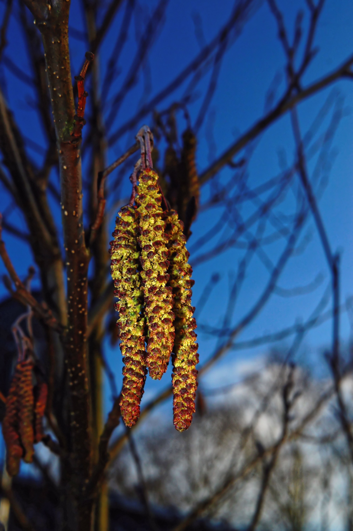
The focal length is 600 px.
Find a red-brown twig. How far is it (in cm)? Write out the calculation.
Position in the image: (101, 191)
Opposite edges: (89, 245), (136, 142)
Apparent size = √((136 - 89)² + (245 - 142)²) = 113 px
Real size ≈ 4.0 cm
Distance = focal length × real size / apparent size = 600 × 4.0 / 113 = 21.2 cm
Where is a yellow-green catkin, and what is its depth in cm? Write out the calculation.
Position in the image: (128, 312)
Opposite edges: (123, 207), (133, 423)
Apparent size = √((133 - 123)² + (423 - 207)²) = 216 px
Real size ≈ 6.3 cm
Distance = focal length × real size / apparent size = 600 × 6.3 / 216 = 17.5 cm
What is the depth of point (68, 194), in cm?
21.2
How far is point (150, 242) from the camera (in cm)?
17.5
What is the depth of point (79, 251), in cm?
22.3
